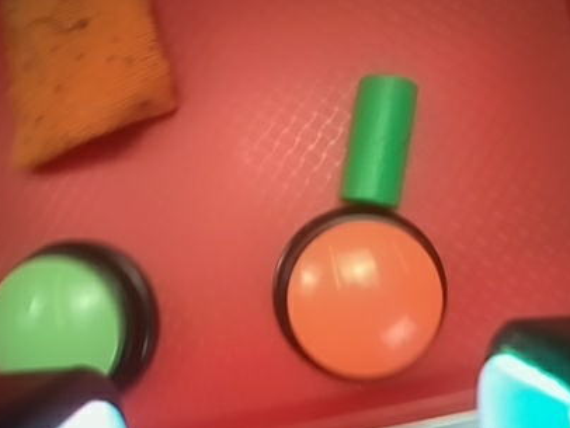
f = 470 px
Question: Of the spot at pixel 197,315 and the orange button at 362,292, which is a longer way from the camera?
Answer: spot at pixel 197,315

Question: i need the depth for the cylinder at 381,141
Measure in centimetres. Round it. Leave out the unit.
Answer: 22

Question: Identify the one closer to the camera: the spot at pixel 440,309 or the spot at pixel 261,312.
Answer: spot at pixel 440,309

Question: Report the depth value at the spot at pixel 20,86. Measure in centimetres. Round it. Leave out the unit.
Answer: 24

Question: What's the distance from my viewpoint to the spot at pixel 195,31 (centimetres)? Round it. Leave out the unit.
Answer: 26

